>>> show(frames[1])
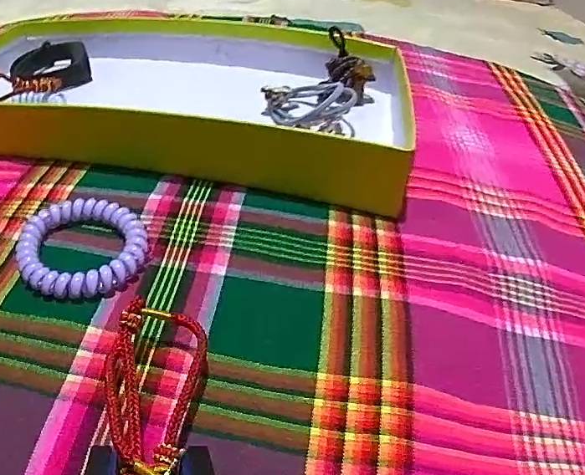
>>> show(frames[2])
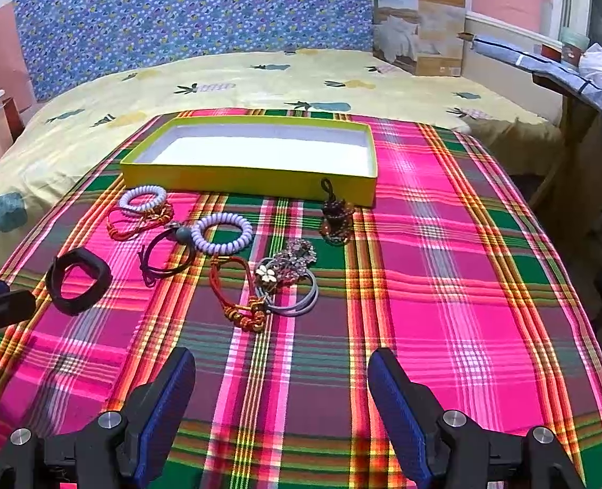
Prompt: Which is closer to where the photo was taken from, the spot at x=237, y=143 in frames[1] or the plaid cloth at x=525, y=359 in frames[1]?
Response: The plaid cloth at x=525, y=359 in frames[1], I think.

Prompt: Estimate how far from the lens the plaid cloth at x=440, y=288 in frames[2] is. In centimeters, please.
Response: The depth is 24.2 centimetres.

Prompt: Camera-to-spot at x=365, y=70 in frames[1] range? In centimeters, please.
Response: Depth: 30.5 centimetres.

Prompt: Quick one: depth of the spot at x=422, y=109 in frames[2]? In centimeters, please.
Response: 84.1 centimetres.

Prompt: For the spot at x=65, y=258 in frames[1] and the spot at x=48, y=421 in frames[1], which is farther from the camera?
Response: The spot at x=65, y=258 in frames[1] lies farther out.

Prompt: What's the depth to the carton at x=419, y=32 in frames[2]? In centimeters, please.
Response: It's about 115.0 centimetres away.

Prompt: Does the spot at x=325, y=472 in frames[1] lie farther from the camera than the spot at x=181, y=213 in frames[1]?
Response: no

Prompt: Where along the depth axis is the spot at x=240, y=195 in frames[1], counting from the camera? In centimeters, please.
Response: It's 22.4 centimetres away.

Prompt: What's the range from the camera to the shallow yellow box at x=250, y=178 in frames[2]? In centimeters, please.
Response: Somewhere near 31.3 centimetres.

